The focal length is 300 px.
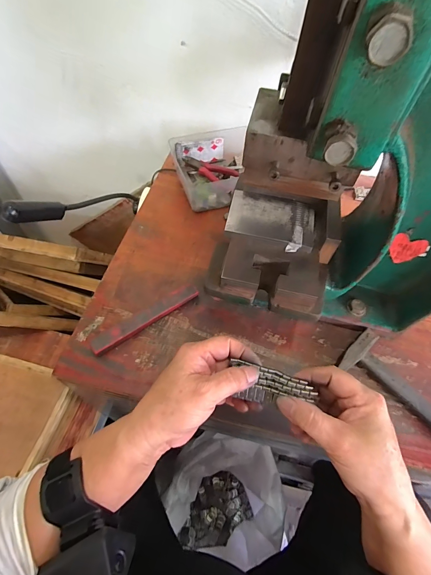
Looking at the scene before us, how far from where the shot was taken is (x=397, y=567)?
21.7 centimetres

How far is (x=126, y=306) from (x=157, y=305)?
0.047 meters

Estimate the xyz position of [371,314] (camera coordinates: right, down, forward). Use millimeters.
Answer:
(206, 35, 394)

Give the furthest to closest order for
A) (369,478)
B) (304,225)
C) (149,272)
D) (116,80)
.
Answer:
(116,80) > (149,272) > (304,225) > (369,478)

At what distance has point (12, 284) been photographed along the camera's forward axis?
2.460 feet

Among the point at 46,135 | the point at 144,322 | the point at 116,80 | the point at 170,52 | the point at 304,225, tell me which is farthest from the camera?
the point at 46,135

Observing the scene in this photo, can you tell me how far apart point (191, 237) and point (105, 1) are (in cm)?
39.8

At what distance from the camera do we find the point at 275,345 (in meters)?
0.383

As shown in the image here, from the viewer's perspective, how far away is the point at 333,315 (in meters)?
0.392

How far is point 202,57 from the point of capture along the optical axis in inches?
19.22

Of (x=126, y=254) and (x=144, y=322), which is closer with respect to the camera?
(x=144, y=322)

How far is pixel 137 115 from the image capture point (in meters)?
0.594

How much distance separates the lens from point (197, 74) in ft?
1.679

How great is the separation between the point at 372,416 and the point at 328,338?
164 mm

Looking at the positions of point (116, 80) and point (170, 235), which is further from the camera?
point (116, 80)

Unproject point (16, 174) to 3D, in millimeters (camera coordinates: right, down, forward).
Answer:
(-541, -308, 809)

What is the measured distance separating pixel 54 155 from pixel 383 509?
880 millimetres

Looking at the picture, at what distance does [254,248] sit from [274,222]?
0.039m

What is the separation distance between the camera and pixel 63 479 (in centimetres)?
22.9

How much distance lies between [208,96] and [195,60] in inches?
2.15

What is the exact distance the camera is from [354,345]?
372 millimetres

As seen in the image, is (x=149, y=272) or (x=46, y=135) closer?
(x=149, y=272)

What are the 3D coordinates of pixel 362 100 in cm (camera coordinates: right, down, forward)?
(8.1, -10.3, 16.5)
